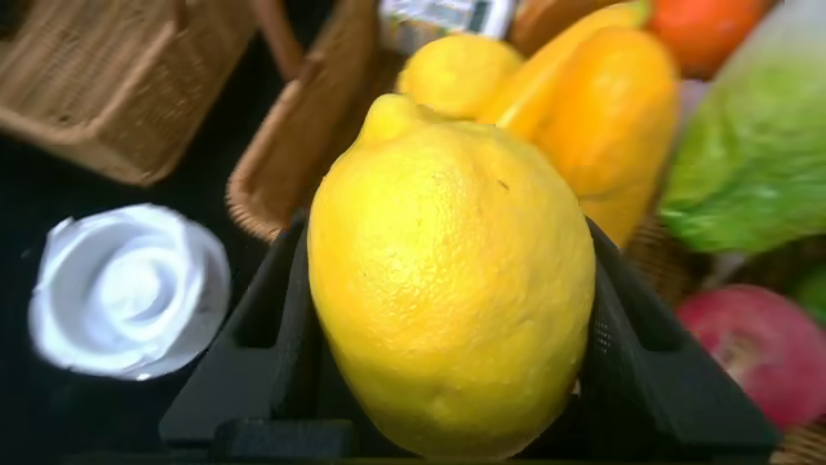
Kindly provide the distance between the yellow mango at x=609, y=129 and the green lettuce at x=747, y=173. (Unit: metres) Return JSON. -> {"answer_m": 0.076}
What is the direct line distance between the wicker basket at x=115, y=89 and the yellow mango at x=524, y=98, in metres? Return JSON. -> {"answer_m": 0.287}
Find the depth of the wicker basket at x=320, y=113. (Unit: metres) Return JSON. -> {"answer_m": 0.262}
